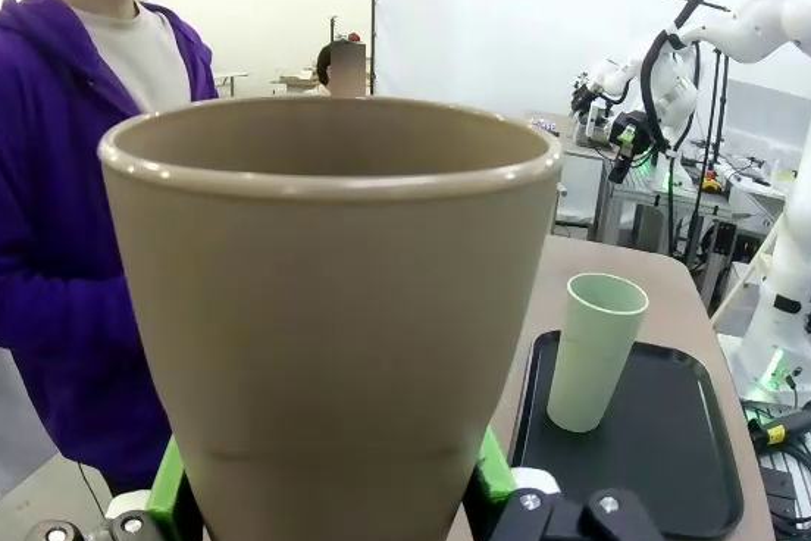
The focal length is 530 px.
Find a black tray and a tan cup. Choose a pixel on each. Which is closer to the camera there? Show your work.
Black tray: pixel (658, 444), depth ≈ 48.6 cm
Tan cup: pixel (332, 253), depth ≈ 5.8 cm
Compare the depths: 5.8 < 48.6
Closer: tan cup
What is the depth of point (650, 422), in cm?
52.2
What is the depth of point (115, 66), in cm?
56.5
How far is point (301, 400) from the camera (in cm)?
6.9
